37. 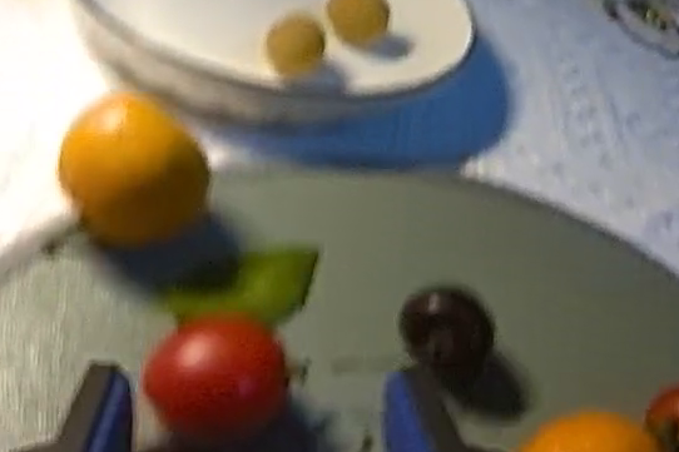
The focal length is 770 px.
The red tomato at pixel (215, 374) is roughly 0.03 meters across.
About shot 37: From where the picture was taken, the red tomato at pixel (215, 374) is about 0.17 meters away.
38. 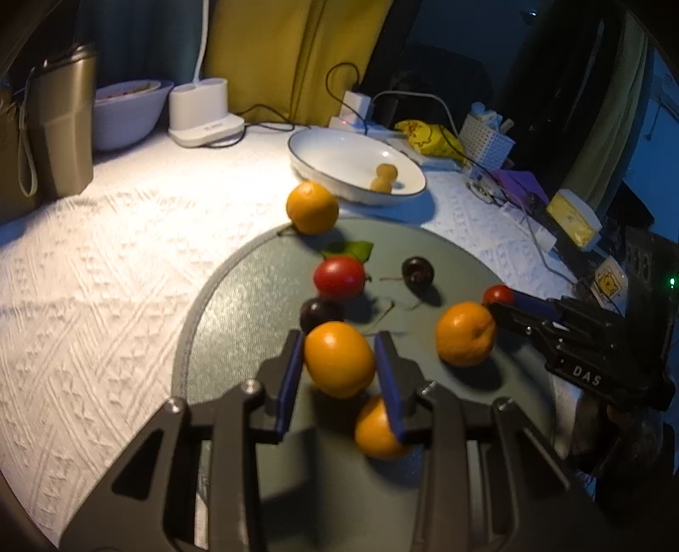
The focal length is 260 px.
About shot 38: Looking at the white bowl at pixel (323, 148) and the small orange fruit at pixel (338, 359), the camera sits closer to the small orange fruit.
